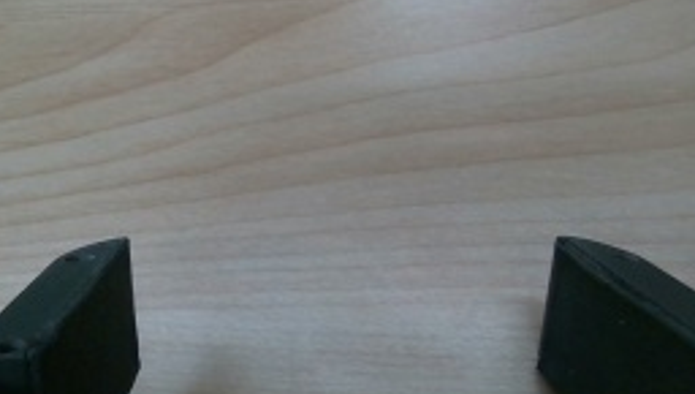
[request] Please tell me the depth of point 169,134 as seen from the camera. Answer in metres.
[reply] Around 0.143 m.
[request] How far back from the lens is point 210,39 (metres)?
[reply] Around 0.157 m.
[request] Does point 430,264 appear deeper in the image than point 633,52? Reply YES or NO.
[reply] NO.
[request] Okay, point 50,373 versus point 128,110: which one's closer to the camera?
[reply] Point 50,373.
